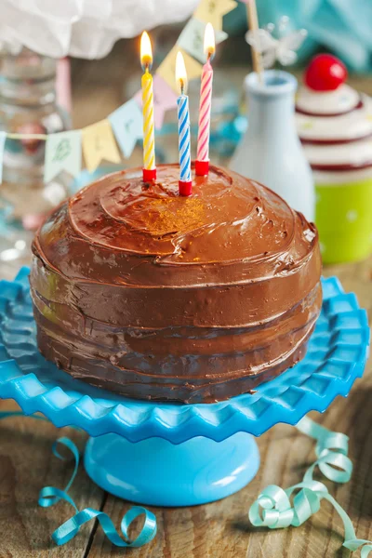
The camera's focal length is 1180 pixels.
sensor-to-blue striped candle at (183, 130) distance: 711 millimeters.
depth of the blue curling ribbon at (90, 513): 714 millimeters.
estimated depth of the chocolate cake: 667 millimeters.
point-to-point distance the white ceramic vase at (275, 140)–the blue curling ribbon at (90, 513): 350 millimeters.
the point at (236, 298) depth value: 678 millimeters.
sensor-to-pink striped candle at (205, 105) distance: 722 millimeters.
the yellow striped candle at (148, 109) depth from viewpoint: 719 millimeters.
